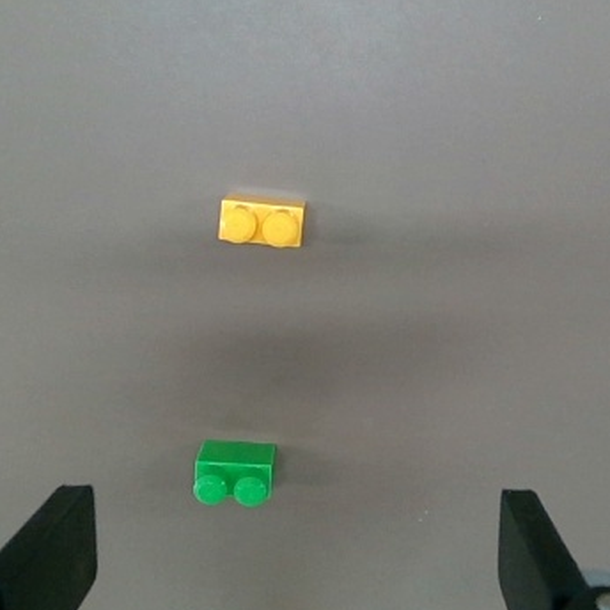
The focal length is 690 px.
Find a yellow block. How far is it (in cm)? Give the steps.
Pixel: (265, 220)
Endpoints: (219, 217), (302, 225)
Span in the image = sqrt((302 - 219)^2 + (225 - 217)^2) = 83 px
Real span: about 6.2 cm
Distance from the camera = focal length * real span / span in the image = 690 * 6.2 / 83 = 51.5 cm
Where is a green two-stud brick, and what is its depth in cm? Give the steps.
Pixel: (238, 469)
Endpoints: (196, 471), (274, 476)
Span in the image = sqrt((274 - 196)^2 + (476 - 471)^2) = 78 px
Real span: about 6.3 cm
Distance from the camera = focal length * real span / span in the image = 690 * 6.3 / 78 = 55.7 cm
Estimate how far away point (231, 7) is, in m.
0.52
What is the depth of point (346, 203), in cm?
55.8
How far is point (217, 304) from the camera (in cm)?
57.1
